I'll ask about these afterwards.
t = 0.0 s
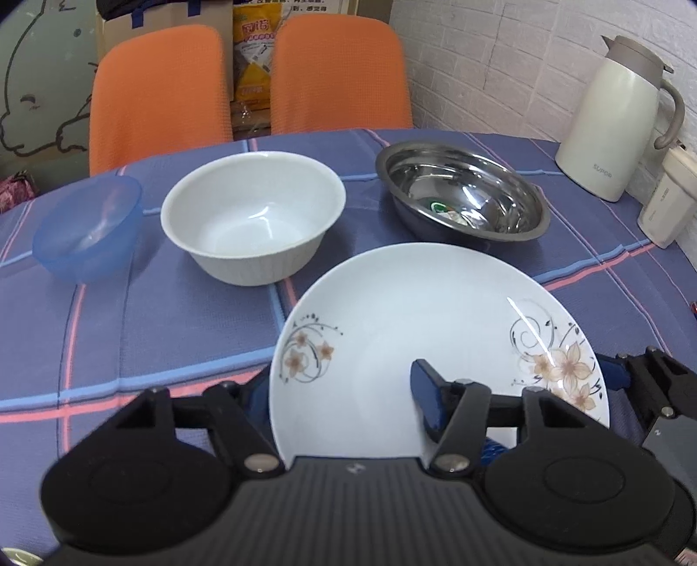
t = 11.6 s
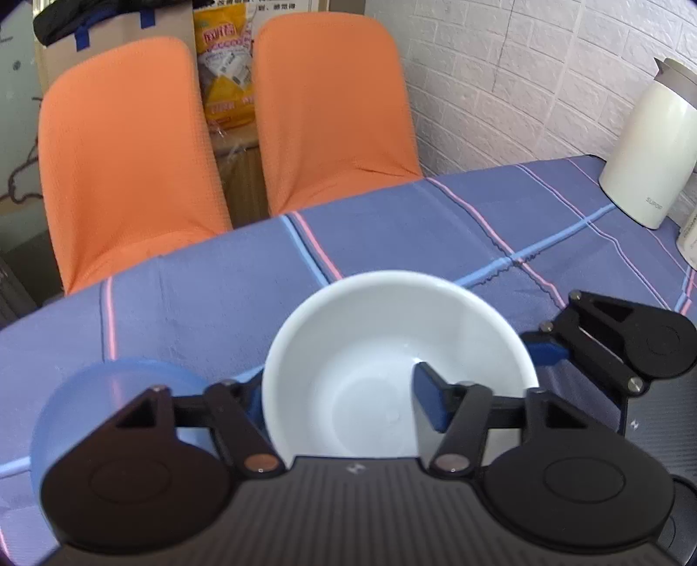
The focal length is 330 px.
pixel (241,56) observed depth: 70.0 cm
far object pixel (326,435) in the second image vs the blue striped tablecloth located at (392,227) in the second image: the blue striped tablecloth located at (392,227) in the second image
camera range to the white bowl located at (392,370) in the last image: 15.6 cm
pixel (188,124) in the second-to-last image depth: 57.6 cm
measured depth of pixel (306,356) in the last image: 13.6 cm
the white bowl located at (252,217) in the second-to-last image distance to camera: 22.8 cm
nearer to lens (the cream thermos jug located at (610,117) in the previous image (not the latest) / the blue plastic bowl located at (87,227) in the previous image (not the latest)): the blue plastic bowl
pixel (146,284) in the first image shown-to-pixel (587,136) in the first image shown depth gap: 15.6 cm
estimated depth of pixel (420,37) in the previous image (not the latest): 81.2 cm
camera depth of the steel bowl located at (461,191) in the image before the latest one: 26.6 cm
